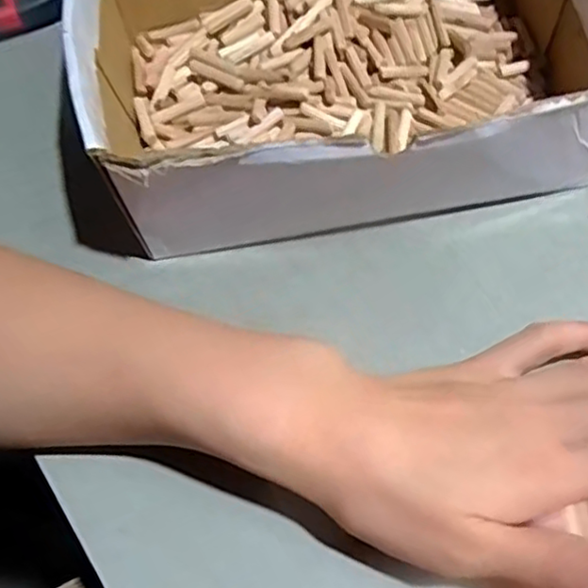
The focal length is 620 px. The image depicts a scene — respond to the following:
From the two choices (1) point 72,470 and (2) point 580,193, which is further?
(2) point 580,193

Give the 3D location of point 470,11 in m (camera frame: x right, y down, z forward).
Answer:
(0.104, -0.157, 0.381)

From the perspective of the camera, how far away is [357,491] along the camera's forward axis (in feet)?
0.693

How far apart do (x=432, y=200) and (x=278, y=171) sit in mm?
80

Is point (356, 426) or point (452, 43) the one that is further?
point (452, 43)

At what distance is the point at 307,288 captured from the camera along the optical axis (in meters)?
0.313

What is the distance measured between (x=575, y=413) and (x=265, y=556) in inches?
5.42

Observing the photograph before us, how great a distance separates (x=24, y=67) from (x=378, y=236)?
26.0cm

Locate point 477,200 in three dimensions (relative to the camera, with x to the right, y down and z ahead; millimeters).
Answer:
(94, -46, 319)

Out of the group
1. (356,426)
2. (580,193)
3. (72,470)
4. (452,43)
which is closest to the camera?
(356,426)

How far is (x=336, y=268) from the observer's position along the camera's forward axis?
12.57 inches

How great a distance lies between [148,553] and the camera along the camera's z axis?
257 millimetres

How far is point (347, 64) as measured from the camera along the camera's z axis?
0.358 m

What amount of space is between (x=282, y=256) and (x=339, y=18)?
139mm

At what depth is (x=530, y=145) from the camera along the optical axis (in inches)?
11.24

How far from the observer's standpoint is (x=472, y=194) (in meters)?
0.315

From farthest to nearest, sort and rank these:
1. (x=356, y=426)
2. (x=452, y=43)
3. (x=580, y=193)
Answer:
(x=452, y=43)
(x=580, y=193)
(x=356, y=426)

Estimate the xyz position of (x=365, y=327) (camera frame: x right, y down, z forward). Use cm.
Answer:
(3.6, 1.7, 30.5)

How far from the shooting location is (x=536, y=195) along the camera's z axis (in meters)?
0.322

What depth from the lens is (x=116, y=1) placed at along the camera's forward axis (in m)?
0.401

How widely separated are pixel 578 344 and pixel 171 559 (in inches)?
7.69

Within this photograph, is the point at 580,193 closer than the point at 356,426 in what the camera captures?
No

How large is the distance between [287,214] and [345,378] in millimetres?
102
